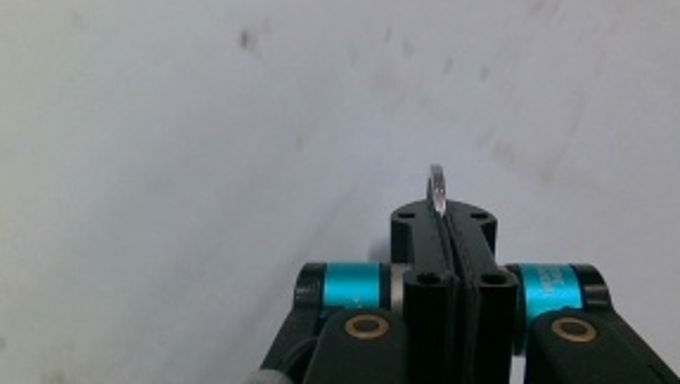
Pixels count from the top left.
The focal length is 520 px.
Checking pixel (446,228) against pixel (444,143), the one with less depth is pixel (446,228).
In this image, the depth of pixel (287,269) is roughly 171 millimeters.
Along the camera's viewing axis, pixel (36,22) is 190 millimeters out.
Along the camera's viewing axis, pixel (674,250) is 181 millimeters out.
